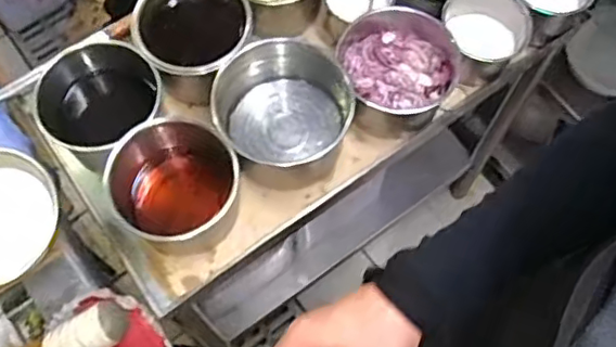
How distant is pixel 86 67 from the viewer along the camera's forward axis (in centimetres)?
82.3

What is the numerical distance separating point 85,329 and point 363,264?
0.93 m

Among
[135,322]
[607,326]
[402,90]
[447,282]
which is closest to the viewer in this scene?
[607,326]

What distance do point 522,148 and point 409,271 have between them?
3.606 ft

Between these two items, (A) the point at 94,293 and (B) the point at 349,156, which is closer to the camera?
(A) the point at 94,293

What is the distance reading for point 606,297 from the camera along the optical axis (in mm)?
366

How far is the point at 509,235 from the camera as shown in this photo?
1.558ft

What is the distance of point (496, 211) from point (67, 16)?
1.66 m

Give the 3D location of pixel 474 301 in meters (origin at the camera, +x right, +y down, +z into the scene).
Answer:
(0.122, 0.095, 0.478)

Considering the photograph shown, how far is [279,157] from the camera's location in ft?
2.82

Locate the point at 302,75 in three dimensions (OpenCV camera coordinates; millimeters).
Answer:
(-8, -132, 875)

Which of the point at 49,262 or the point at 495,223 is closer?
the point at 495,223

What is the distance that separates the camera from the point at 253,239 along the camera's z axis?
0.83m

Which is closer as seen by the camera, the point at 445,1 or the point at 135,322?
the point at 135,322

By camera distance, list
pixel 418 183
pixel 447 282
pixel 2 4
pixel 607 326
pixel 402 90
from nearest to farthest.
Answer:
pixel 607 326 → pixel 447 282 → pixel 402 90 → pixel 418 183 → pixel 2 4

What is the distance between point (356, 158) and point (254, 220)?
161 millimetres

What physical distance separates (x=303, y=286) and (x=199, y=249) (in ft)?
1.92

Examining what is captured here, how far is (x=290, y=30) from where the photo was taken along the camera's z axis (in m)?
0.94

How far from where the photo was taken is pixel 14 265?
76.9 centimetres

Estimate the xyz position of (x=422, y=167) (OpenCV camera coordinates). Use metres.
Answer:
(0.241, -0.013, 1.373)

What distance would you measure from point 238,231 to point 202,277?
0.07 meters

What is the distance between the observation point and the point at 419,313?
0.49 metres

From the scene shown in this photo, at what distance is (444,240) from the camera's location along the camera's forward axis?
49.4 cm
